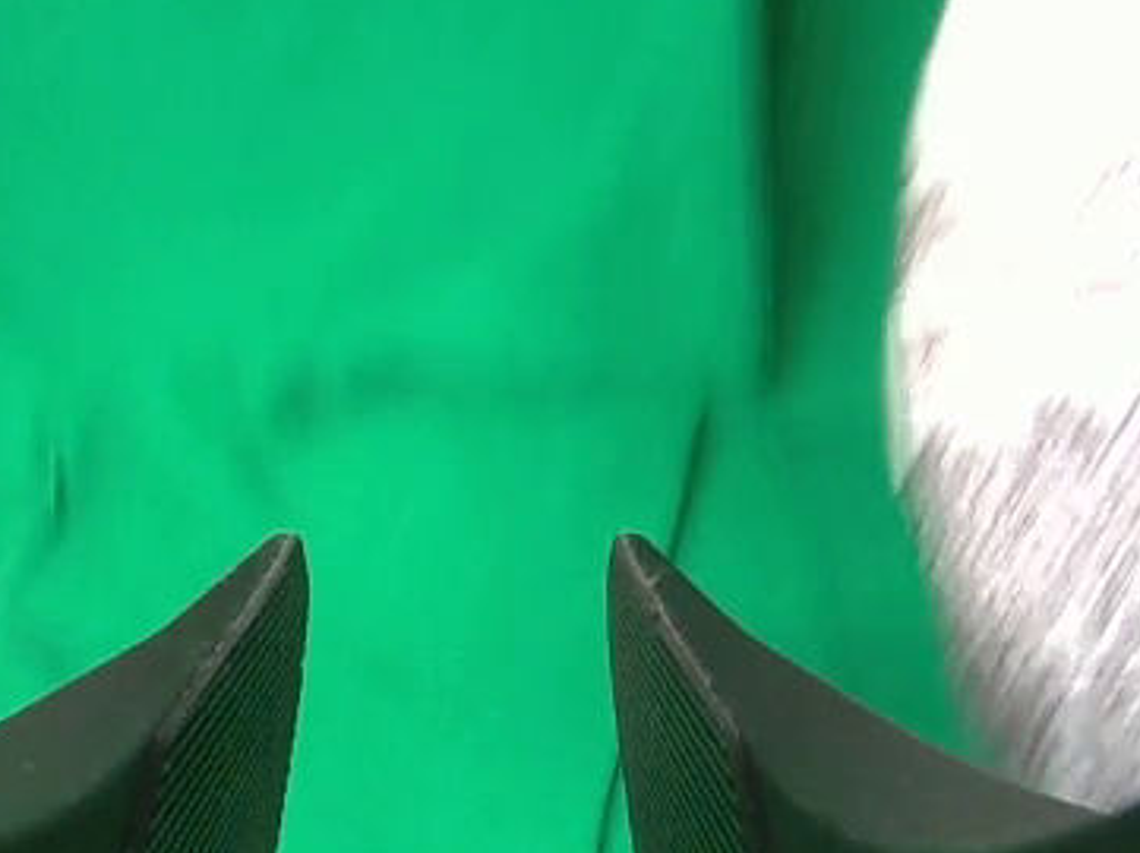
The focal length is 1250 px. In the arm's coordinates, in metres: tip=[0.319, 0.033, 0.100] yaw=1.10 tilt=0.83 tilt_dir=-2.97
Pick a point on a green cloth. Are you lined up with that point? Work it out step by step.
Green cloth: pixel (418, 206)
Where the gripper would land if it went straight down: (731, 411)
Gap right in the picture ≈ -0.065 m
Gap up in the picture ≈ 0.033 m
Picture right, in the arm's axes = (cos(yaw), sin(yaw)) = (cos(1.10), sin(1.10)) = (0.454, 0.891)
Picture up, in the arm's axes = (-sin(yaw), cos(yaw)) = (-0.891, 0.454)
Move = gap right × picture right + gap up × picture up = -0.065 × (0.454, 0.891) + 0.033 × (-0.891, 0.454) = (-0.059, -0.043) m
Target = tip + move = (0.319, 0.033) + (-0.059, -0.043) = (0.260, -0.010) m
Distance to move = √((-0.059)² + (-0.043)²) = 0.073 m
Lined up (within 0.02 m)? 0.073 ≥ 0.02, so no
